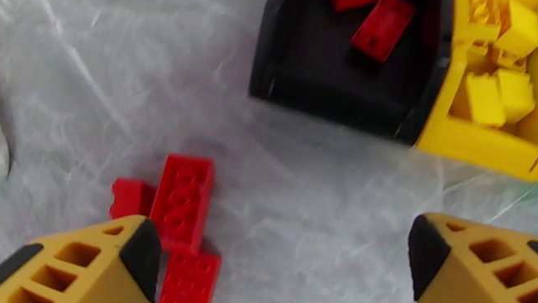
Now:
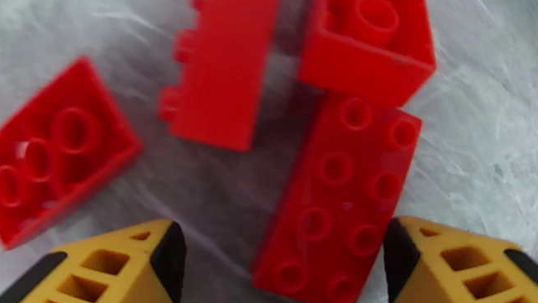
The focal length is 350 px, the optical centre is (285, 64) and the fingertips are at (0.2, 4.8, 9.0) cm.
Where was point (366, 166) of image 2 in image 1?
[186, 279]
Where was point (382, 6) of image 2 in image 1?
[178, 214]
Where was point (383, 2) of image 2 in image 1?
[180, 213]
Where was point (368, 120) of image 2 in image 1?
[185, 260]
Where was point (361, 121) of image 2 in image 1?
[182, 261]
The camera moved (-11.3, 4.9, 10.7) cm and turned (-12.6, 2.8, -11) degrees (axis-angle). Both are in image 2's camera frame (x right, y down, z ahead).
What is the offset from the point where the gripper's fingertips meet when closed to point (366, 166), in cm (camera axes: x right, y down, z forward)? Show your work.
Same point in image 1: (186, 279)
Lens distortion: too large to triangulate
Depth ≈ 9.2 cm
Right of the camera ≈ 2.3 cm
Down from the camera ≈ 2.8 cm
Offset = (right, down, depth) − fingertips = (2.3, 2.8, 9.2) − (0.2, 4.8, 9.0) = (2.1, -2.0, 0.2) cm
Is that point where the fingertips would close? maybe
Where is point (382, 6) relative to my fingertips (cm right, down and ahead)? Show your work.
Same point in image 1: (178, 214)
Lens distortion: too large to triangulate
Depth ≈ 9.1 cm
Right of the camera = (x − centre x) × depth ÷ focal length = (382 − 285) × 9.1 ÷ 350 = 2.5 cm
Down from the camera = (y − centre y) × depth ÷ focal length = (6 − 64) × 9.1 ÷ 350 = -1.5 cm
Offset = (right, down, depth) − fingertips = (2.5, -1.5, 9.1) − (0.2, 4.8, 9.0) = (2.3, -6.3, 0.1) cm
Is that point where the fingertips would close? no
